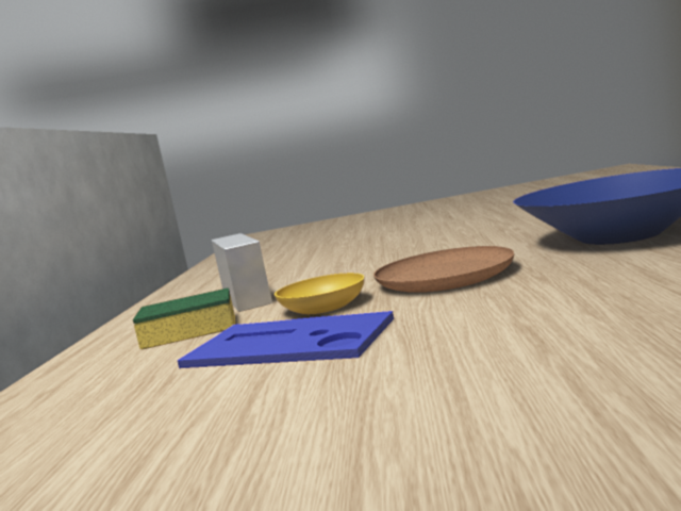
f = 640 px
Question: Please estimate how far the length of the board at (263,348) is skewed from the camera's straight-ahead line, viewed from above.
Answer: 67°.

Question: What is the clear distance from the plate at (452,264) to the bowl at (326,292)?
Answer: 0.016 m.

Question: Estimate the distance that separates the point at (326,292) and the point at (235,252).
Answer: 0.126 m.

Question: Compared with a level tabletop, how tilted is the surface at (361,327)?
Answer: 1°.

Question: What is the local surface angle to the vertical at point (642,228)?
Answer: 52°.

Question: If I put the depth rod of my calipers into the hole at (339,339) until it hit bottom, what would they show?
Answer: 0.007 m.

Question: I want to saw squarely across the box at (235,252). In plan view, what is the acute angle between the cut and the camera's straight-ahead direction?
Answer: 73°.

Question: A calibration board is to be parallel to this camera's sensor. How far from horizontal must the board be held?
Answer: 81°.

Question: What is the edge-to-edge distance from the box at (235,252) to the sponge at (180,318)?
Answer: 0.016 m.

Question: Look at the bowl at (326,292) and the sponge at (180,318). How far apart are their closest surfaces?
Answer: 0.052 m.

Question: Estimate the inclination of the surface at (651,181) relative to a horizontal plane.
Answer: 42°.

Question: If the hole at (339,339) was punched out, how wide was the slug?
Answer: 0.042 m.

